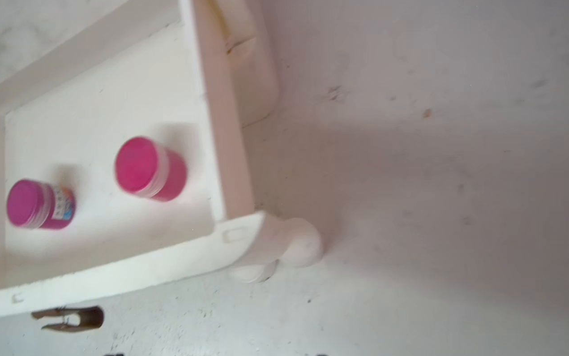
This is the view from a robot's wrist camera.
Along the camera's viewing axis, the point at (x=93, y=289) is 13.7 cm out.
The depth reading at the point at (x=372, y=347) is 22.3 cm.
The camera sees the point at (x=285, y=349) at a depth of 23.1 cm.
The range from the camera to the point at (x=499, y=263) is 22.5 cm.
